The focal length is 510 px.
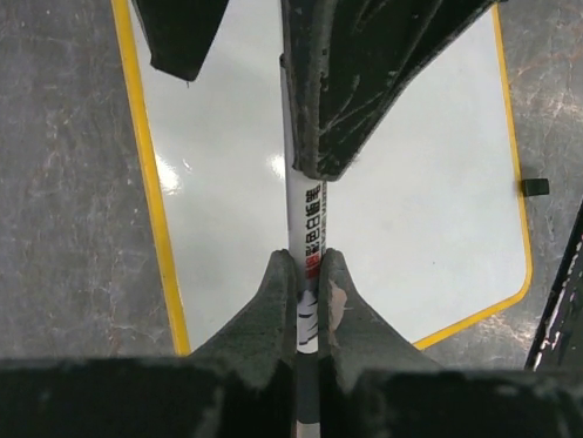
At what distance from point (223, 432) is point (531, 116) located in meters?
0.415

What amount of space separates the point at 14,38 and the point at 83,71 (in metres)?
0.072

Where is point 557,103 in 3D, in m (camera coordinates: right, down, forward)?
(0.213, -0.092, 0.389)

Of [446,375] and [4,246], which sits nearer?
[446,375]

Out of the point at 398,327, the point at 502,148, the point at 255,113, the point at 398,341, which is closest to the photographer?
the point at 398,341

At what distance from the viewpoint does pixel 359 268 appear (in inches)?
11.68

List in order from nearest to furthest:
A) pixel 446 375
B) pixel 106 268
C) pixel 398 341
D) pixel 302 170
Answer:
pixel 446 375 → pixel 398 341 → pixel 302 170 → pixel 106 268

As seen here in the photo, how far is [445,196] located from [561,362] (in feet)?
0.640

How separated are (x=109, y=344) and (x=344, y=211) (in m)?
0.294

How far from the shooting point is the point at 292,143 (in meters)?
0.107

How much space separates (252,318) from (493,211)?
0.308 m

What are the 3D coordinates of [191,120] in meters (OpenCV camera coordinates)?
(-0.047, -0.047, 0.242)

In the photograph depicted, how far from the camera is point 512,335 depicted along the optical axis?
0.417m

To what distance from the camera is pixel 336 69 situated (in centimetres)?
8.7

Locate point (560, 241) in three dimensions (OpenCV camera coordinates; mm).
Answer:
(219, 18, 402)

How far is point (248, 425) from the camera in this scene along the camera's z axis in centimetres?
5.1

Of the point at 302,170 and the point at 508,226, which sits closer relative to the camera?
the point at 302,170

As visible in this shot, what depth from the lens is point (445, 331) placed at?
13.06 inches

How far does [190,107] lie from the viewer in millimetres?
242

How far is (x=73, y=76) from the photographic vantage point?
1.481 feet

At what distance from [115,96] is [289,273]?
37.8cm

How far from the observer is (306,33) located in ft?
0.258

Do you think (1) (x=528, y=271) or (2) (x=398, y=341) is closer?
(2) (x=398, y=341)
